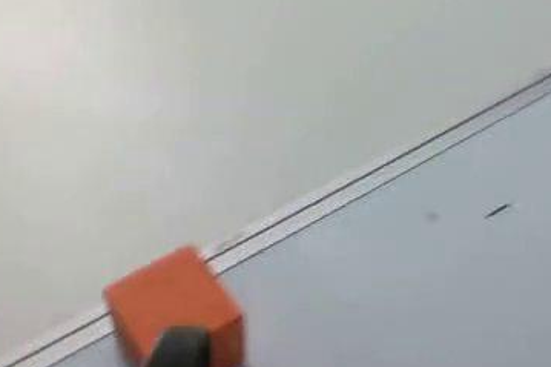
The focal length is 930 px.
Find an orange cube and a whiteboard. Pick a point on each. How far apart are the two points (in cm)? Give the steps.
Orange cube: at (175, 292), depth: about 44.1 cm
Whiteboard: at (513, 315), depth: about 48.9 cm
Gap across the image: about 17.3 cm
Depth gap = 48.9 - 44.1 = 4.8 cm
Total distance = sqrt(gap across the image^2 + depth gap^2) = sqrt(17.3^2 + 4.8^2) = 18.0 cm
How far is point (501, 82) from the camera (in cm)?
60.1
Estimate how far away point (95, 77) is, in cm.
60.2
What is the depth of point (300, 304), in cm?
49.3
